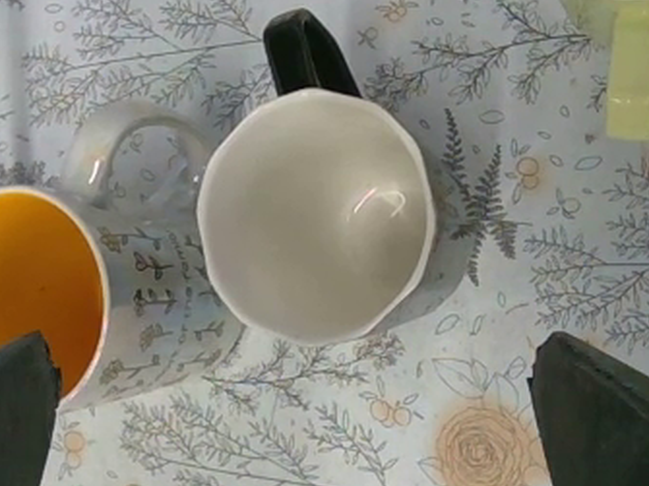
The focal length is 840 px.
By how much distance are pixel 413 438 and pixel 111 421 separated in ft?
0.52

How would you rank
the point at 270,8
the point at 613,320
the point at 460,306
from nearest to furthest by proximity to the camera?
the point at 613,320 → the point at 460,306 → the point at 270,8

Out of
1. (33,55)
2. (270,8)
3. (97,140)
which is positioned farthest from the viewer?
(33,55)

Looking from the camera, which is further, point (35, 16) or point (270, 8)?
point (35, 16)

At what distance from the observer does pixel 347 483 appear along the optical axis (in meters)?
0.38

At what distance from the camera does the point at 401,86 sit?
380mm

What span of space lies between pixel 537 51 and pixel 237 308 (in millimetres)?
178

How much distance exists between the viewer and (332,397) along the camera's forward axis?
38.7 centimetres

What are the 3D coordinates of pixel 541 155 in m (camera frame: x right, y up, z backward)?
(0.091, 0.037, -0.358)

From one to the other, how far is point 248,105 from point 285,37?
0.12 metres

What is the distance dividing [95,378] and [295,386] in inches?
4.72

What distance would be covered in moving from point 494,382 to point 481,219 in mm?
70

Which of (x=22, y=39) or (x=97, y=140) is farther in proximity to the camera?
(x=22, y=39)

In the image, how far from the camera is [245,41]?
40.8 cm

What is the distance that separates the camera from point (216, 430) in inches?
16.00

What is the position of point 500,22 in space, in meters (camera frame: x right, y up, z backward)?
(0.076, 0.096, -0.365)

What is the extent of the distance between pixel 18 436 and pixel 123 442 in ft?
1.03

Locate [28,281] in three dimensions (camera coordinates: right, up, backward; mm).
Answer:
(-129, -17, -360)

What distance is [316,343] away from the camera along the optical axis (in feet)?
0.89

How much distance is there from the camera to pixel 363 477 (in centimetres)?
38.0

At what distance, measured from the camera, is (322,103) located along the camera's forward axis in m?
0.28

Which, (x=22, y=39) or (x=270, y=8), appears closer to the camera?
(x=270, y=8)

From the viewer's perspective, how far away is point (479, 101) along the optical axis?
36.7 centimetres
